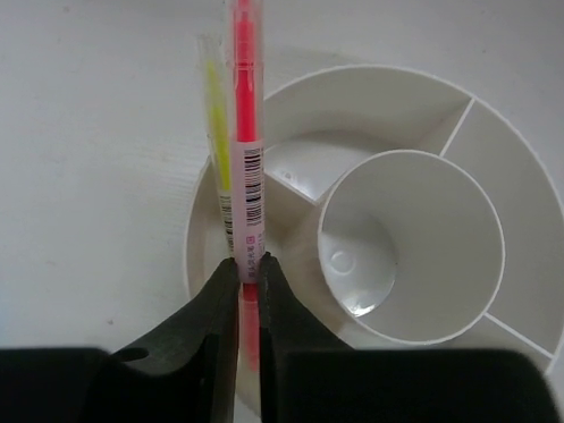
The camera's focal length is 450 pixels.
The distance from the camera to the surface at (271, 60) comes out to 278 mm.
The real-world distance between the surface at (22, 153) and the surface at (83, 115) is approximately 41 mm.
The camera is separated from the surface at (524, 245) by 184 mm.
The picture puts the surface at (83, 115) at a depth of 258 mm.
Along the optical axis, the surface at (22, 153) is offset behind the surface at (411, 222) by 64 mm.
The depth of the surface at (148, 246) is 250 mm.
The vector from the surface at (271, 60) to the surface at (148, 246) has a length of 136 mm.
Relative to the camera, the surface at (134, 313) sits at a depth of 243 mm.
